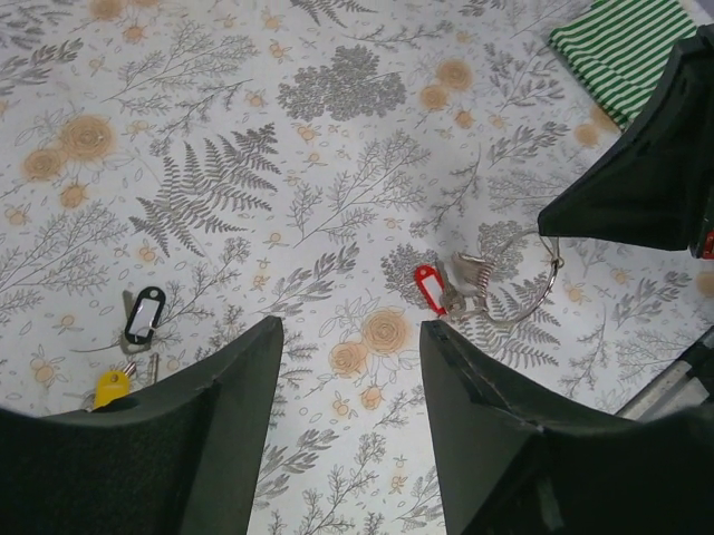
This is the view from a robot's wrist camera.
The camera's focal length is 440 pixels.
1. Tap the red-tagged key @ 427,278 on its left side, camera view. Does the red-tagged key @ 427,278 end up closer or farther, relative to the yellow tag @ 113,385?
farther
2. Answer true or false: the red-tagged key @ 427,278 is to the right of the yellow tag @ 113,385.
true
